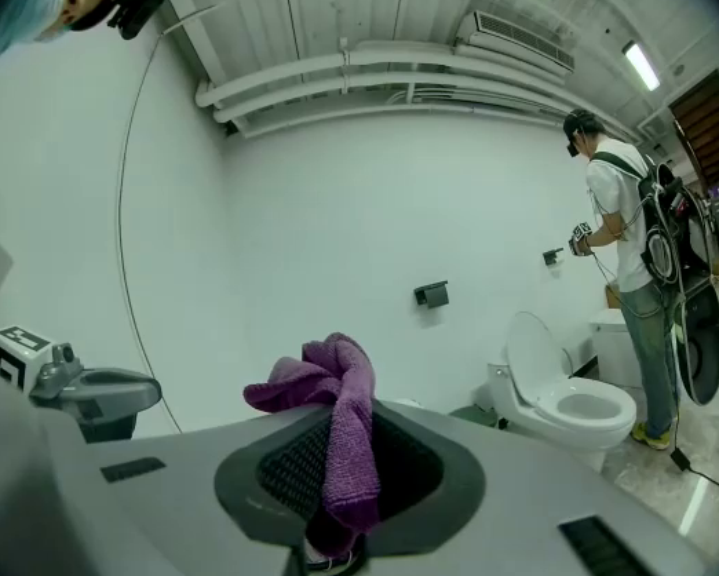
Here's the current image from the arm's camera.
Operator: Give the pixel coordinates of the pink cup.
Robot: I can't spot any pink cup.
